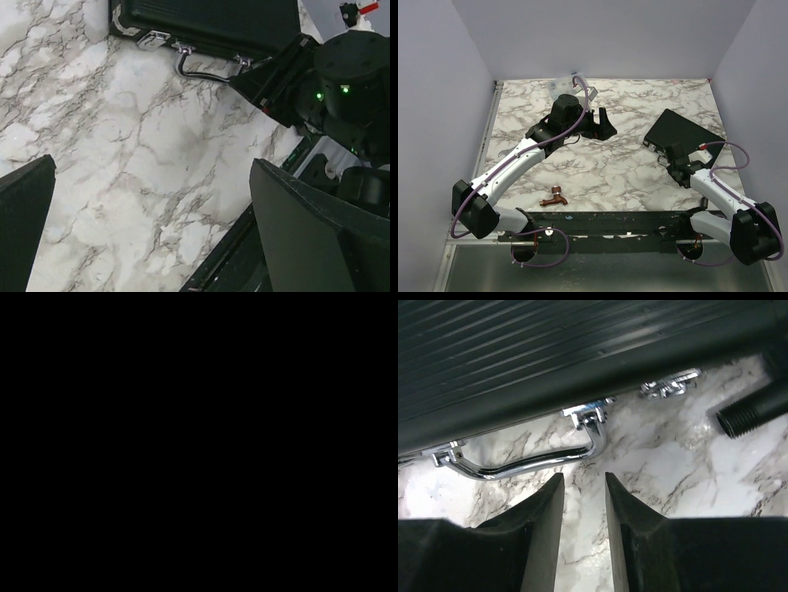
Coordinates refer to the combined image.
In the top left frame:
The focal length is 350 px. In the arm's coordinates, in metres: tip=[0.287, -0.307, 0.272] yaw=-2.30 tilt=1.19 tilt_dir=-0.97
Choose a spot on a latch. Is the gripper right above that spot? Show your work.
Latch: at (154, 39)
Going straight down, the gripper lands at: (31, 194)
Gap right in the image ≈ 0.114 m
Gap up in the image ≈ 0.184 m
Image right, in the arm's axes = (cos(yaw), sin(yaw)) = (cos(-2.30), sin(-2.30)) = (-0.666, -0.746)
Image up, in the arm's axes = (-sin(yaw), cos(yaw)) = (0.746, -0.666)
Move = gap right * image right + gap up * image up = 0.114 * (-0.666, -0.746) + 0.184 * (0.746, -0.666) = (0.061, -0.208) m
Goal = tip + move = (0.287, -0.307) + (0.061, -0.208) = (0.348, -0.515) m
Distance to move = sqrt(0.061^2 + (-0.208)^2) = 0.217 m
Lined up (within 0.02 m)? 0.217 >= 0.02, so no
